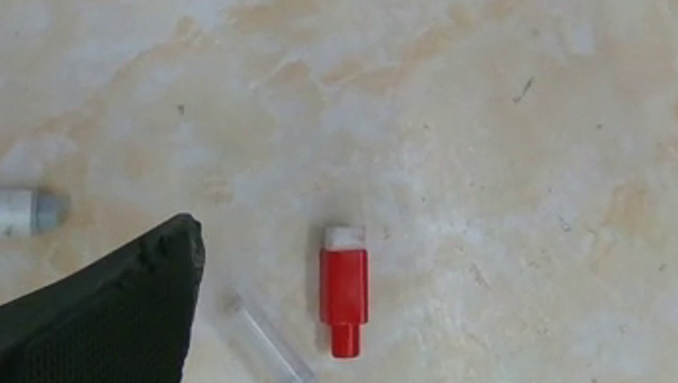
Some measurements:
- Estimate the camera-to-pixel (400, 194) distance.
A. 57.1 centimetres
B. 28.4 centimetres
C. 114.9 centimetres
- B
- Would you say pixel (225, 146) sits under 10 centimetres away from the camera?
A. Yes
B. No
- B
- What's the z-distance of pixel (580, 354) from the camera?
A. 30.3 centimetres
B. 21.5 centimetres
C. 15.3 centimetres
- A
